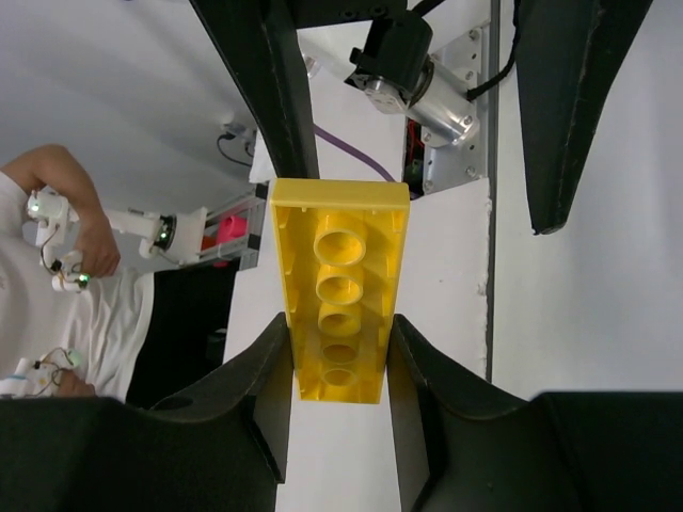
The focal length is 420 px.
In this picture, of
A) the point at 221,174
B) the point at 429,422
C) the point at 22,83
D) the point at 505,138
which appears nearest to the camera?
the point at 429,422

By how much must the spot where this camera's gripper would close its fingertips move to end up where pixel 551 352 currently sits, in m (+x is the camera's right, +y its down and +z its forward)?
(0.178, 0.058, 0.212)

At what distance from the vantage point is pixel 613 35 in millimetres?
91

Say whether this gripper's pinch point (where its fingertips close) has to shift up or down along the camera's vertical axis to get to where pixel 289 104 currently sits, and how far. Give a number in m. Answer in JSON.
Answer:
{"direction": "up", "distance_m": 0.061}

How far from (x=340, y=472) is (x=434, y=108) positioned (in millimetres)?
448

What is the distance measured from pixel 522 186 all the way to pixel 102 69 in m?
1.066

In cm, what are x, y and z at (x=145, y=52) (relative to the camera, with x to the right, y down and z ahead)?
(-48.5, -49.6, 98.9)

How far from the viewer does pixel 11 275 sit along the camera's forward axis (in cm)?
89.9

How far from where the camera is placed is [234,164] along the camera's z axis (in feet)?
4.821

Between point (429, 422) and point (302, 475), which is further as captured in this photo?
point (302, 475)

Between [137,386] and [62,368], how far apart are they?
166mm

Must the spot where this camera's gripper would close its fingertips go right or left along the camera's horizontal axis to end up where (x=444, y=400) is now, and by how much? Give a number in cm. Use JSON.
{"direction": "right", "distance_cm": 2.0}

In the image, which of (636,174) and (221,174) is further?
(221,174)

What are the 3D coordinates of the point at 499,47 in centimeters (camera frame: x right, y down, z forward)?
(17.2, -24.4, 47.5)

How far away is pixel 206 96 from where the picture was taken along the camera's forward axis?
45.31 inches

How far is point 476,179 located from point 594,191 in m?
0.124

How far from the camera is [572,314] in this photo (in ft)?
1.163

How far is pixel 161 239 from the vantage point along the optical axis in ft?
3.342

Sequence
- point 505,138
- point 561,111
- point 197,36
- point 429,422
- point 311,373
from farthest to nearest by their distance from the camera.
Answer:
point 197,36
point 505,138
point 311,373
point 561,111
point 429,422

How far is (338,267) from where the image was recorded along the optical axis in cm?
10.7

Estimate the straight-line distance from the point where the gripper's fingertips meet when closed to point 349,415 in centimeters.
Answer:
41.9

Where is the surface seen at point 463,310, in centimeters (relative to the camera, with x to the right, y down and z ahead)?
(11.8, 5.2, 43.5)

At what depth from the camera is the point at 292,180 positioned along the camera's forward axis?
98mm

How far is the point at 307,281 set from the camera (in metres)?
0.118

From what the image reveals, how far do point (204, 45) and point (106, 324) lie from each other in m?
0.710

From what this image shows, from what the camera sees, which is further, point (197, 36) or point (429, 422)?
point (197, 36)

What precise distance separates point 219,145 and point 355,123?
2.613ft
